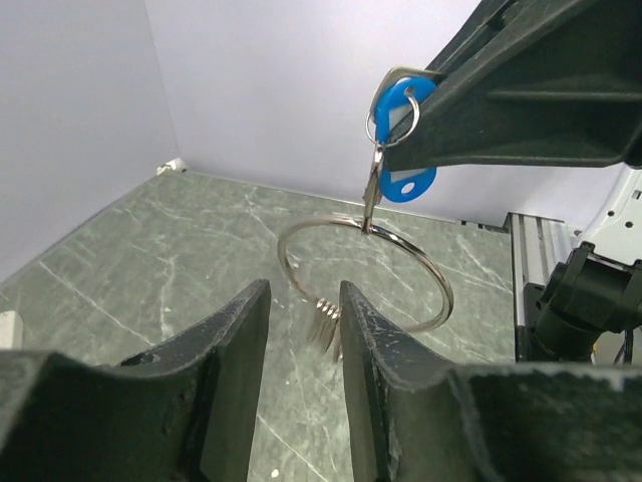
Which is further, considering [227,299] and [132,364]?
[227,299]

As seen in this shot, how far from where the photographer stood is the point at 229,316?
108 millimetres

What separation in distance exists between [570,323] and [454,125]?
0.407m

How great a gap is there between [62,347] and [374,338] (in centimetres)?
52.9

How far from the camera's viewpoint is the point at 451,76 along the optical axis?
117 millimetres

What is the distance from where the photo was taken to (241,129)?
31.48 inches

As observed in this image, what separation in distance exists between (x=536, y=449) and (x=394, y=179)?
11.8cm

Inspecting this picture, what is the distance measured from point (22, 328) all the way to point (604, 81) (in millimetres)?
632

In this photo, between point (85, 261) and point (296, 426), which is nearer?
point (296, 426)

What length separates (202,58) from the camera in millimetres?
736

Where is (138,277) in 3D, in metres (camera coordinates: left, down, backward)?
(0.271, 0.051, -0.585)

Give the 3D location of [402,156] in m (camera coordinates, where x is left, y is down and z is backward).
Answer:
(-0.027, -0.029, -0.128)

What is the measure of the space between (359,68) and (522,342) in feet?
1.586

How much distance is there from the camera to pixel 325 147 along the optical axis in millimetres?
760

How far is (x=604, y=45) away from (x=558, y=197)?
642mm

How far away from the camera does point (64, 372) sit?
3.5 cm

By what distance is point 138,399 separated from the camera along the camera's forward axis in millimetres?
48

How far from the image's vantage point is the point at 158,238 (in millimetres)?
660

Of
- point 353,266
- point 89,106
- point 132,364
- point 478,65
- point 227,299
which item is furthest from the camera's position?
point 89,106

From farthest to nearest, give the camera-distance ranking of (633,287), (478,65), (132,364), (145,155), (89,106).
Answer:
(145,155) > (89,106) > (633,287) > (478,65) > (132,364)

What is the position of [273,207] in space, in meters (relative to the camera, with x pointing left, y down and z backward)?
(0.087, -0.068, -0.735)

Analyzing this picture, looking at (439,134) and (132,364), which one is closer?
(132,364)

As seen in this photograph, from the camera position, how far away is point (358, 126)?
2.330 feet
